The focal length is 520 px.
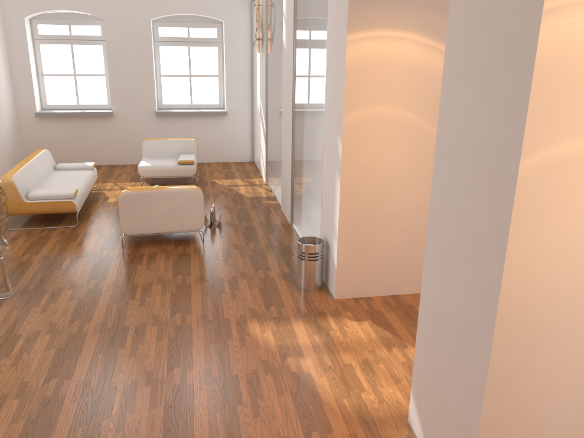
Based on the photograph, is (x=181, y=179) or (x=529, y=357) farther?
(x=181, y=179)

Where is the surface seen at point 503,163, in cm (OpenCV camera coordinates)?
(84, -22, 207)

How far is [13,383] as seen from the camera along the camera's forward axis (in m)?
3.44

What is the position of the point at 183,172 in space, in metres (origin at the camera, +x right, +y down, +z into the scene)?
(-1.75, -0.74, 8.41)

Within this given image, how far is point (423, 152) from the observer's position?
4423 millimetres

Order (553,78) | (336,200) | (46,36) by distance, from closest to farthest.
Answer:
1. (553,78)
2. (336,200)
3. (46,36)

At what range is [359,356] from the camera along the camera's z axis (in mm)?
3812

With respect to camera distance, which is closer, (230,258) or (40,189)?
(230,258)

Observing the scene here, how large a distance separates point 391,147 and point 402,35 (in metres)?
0.87

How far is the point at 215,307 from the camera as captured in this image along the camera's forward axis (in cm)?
450

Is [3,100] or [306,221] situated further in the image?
[3,100]

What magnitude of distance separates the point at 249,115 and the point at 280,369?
7.27 metres

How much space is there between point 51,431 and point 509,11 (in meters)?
3.16

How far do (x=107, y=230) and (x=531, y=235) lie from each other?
5.35 m

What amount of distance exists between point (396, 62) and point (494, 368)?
105 inches

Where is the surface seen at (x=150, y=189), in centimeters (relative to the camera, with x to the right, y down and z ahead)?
(-153, -32, 568)

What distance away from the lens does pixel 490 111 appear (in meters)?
2.15

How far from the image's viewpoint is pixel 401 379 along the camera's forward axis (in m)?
3.55

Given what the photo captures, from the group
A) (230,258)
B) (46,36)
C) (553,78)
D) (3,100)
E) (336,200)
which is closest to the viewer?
(553,78)

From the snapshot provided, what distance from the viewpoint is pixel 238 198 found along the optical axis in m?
7.84

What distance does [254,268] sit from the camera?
5.32 meters

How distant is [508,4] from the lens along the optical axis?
2.00 metres

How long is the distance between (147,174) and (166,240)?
2599 mm
